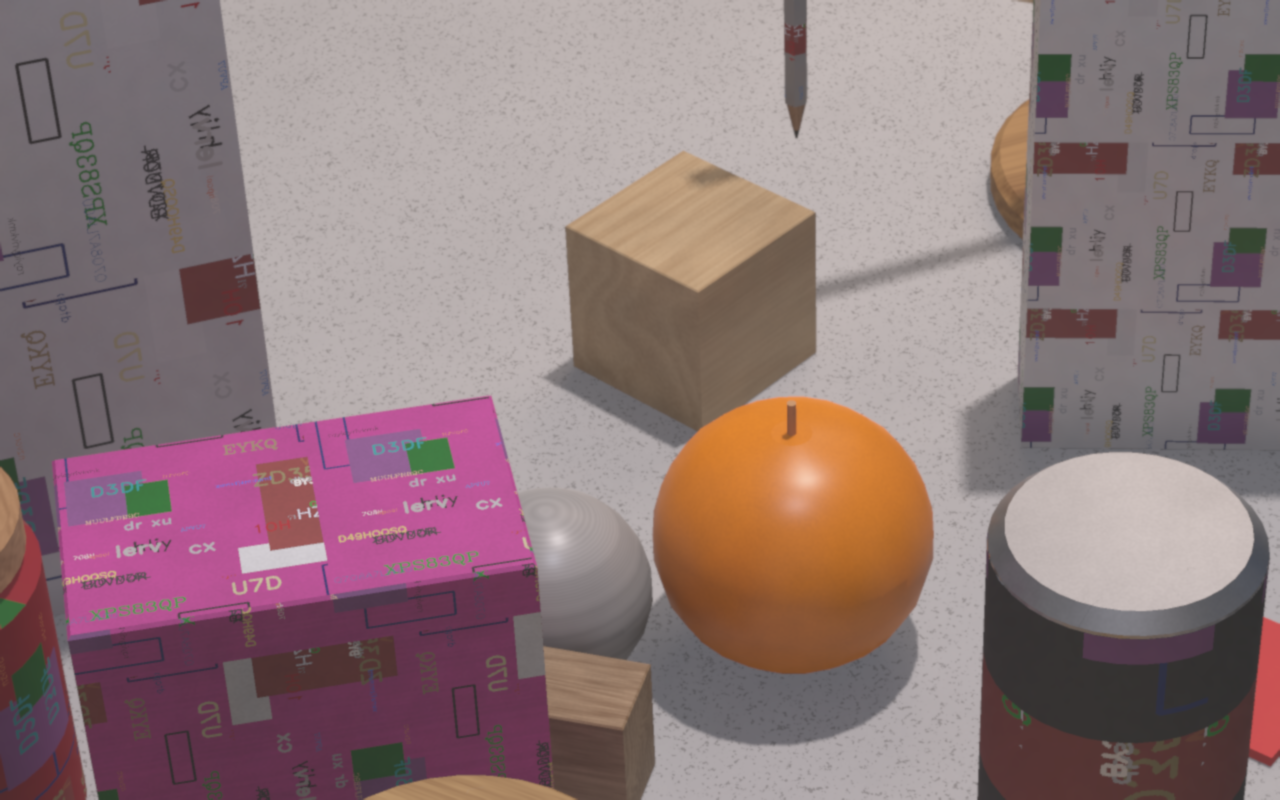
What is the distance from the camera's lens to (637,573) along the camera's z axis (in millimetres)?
885

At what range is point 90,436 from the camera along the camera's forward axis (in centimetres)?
90.8

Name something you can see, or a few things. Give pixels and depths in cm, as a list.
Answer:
- block (692, 289): 96.5 cm

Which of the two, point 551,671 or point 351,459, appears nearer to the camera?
point 351,459

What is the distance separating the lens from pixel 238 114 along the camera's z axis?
1151mm

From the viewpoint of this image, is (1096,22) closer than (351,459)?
No

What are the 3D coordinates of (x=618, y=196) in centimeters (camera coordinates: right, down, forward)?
(-0.7, -6.3, 100.5)

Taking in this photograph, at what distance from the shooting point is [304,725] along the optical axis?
73.4cm

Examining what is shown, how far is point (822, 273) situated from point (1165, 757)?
327 mm

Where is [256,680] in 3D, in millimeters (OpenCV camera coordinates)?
(-85, 62, 724)

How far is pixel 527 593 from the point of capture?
28.50 inches

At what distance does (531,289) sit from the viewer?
106.1 cm

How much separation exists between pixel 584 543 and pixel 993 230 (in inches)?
10.18

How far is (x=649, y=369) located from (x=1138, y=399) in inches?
5.84

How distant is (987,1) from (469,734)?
526mm

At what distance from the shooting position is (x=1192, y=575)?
0.752 meters

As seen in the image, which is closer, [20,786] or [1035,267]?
[20,786]

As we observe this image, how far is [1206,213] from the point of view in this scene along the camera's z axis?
929 millimetres
